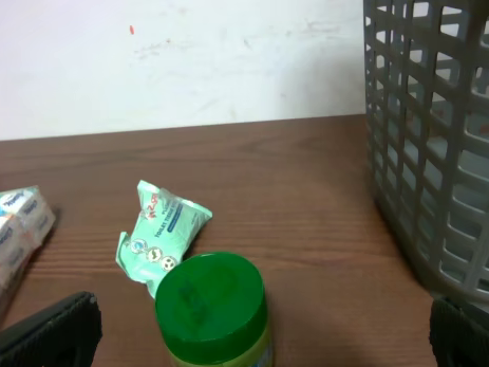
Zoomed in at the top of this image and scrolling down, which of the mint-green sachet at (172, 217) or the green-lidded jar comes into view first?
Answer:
The mint-green sachet
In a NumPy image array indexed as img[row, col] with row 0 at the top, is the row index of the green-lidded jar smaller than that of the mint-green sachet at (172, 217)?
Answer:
No
